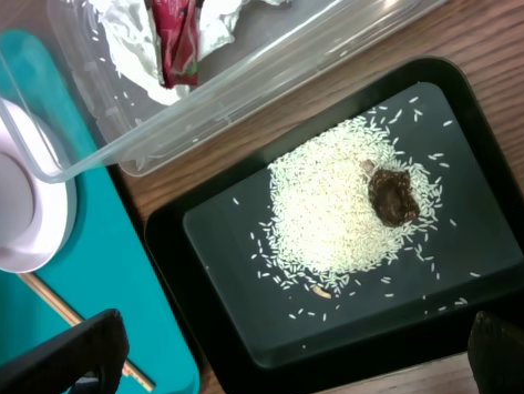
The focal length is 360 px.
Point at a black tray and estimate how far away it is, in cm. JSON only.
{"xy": [280, 356], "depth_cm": 33.1}
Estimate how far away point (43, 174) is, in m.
0.238
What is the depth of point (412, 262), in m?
0.277
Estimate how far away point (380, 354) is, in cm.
29.0
